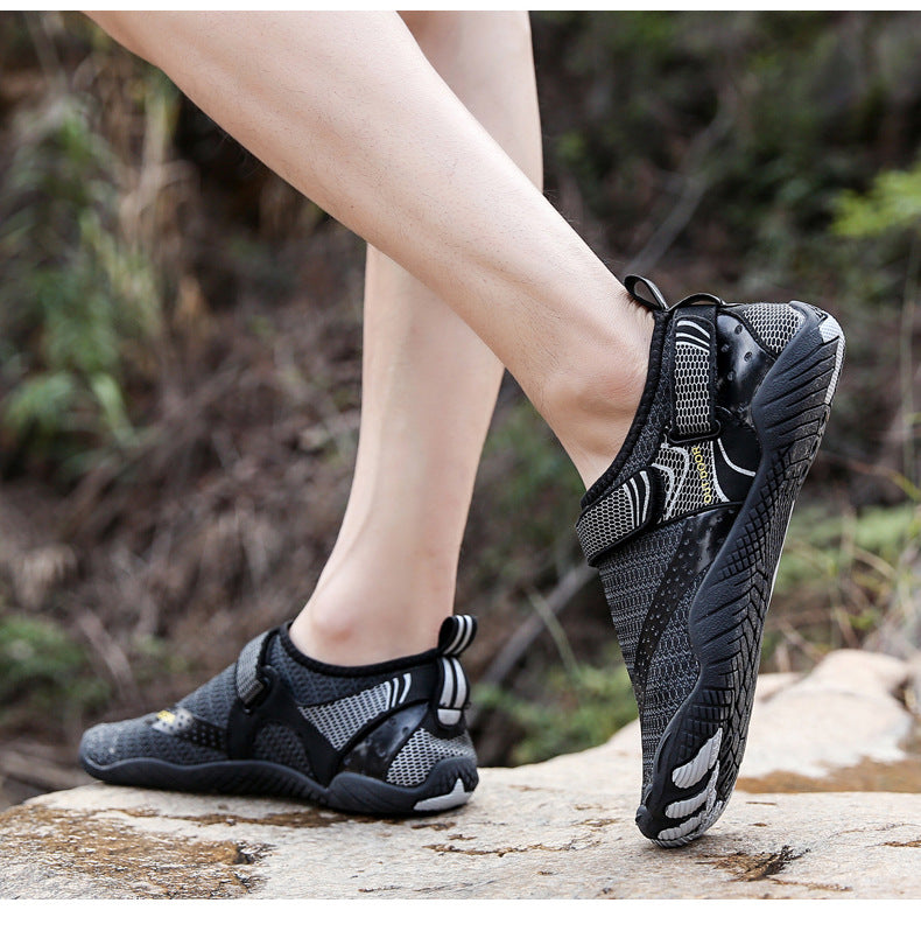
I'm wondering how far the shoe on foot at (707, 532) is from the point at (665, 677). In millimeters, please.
70 mm

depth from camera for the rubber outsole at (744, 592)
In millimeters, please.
734 mm

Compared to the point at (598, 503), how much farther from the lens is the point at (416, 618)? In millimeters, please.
164 mm

